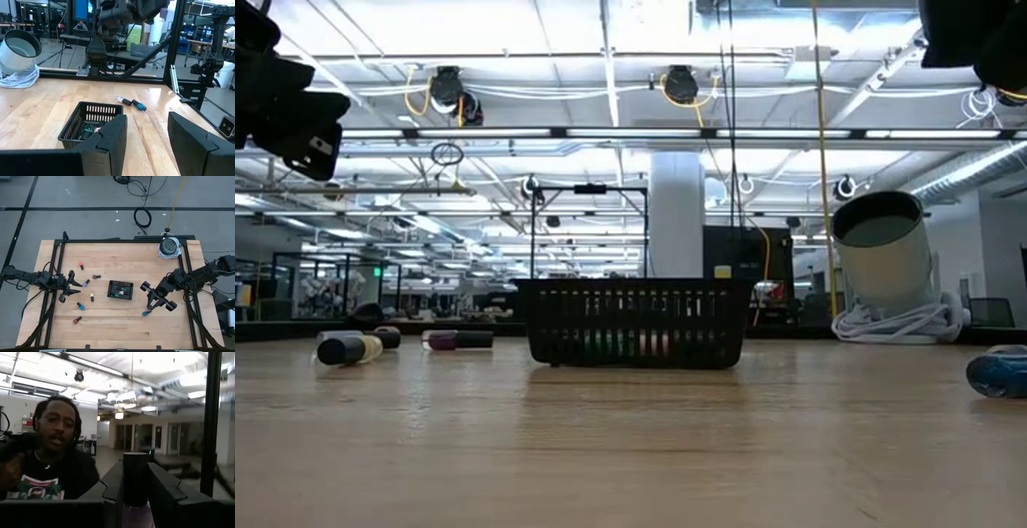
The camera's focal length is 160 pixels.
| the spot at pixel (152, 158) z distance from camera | 32 cm |
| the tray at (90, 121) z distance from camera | 44 cm |
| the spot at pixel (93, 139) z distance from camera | 7 cm |
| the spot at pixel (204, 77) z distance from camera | 83 cm |
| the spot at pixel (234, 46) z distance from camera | 316 cm |
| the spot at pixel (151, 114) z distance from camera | 50 cm |
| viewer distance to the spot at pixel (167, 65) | 77 cm |
